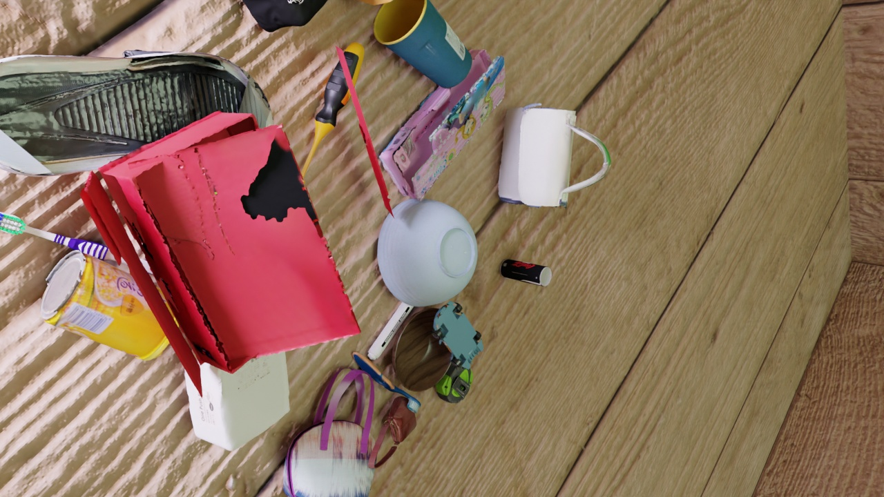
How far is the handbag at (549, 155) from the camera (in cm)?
92.9
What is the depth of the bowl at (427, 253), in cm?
84.4
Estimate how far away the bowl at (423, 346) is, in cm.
89.3
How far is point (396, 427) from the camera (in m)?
0.835
